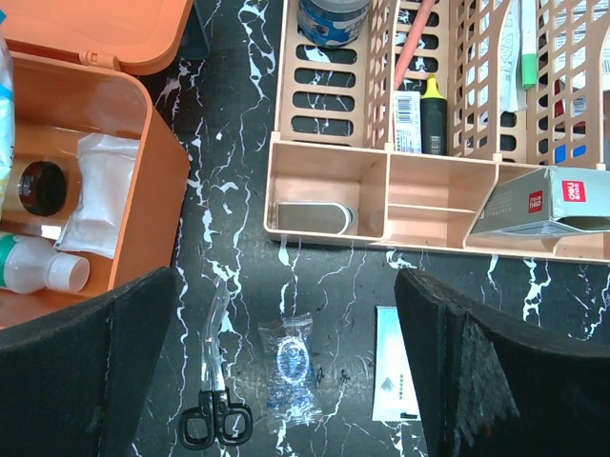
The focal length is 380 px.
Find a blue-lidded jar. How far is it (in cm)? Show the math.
Location: (329, 23)
Edge pixels: (298, 23), (362, 23)
Apparent size = 362 - 298 = 64 px
Physical size ~ 5.8 cm
Depth = focal length * physical size / apparent size = 380 * 5.8 / 64 = 34.4 cm
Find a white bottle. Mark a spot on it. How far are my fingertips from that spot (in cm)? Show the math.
Where the fingertips would meet: at (285, 274), depth ~ 14.9 cm
White bottle: at (32, 267), depth ~ 28.1 cm
Ahead = object depth - fingertip depth = 28.1 - 14.9 = 13.2 cm
Right of the fingertips ~ -19.9 cm
Down from the fingertips ~ 1.0 cm
Straight-line distance = sqrt(ahead**2 + right**2 + down**2) = sqrt(13.2**2 + (-19.9)**2 + 1.0**2) = 23.9 cm
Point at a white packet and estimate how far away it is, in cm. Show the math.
Location: (107, 157)
Edge pixels: (84, 250), (110, 136)
Apparent size = sqrt((110 - 84)**2 + (250 - 136)**2) = 117 px
Physical size ~ 10.1 cm
Depth = focal length * physical size / apparent size = 380 * 10.1 / 117 = 32.8 cm
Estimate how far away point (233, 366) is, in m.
0.328
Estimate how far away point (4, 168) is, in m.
0.163
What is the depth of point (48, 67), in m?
0.219
